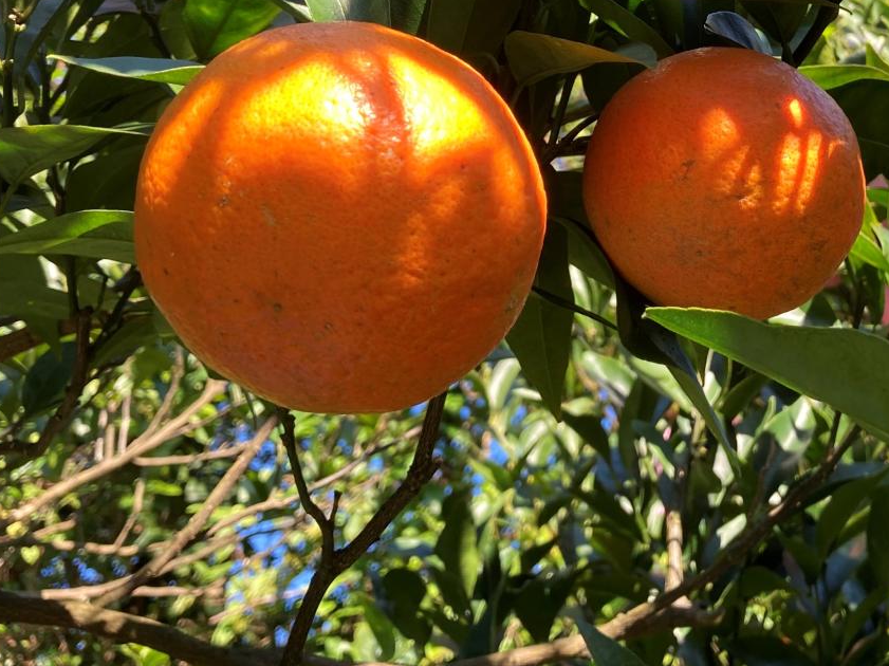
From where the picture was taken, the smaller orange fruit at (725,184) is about 414 millimeters away.
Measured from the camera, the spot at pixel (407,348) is 381 millimeters away.
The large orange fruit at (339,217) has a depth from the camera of 373 millimeters.
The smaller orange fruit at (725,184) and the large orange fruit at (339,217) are 88 millimeters apart.
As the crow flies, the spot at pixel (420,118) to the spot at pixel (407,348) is 46 millimeters.
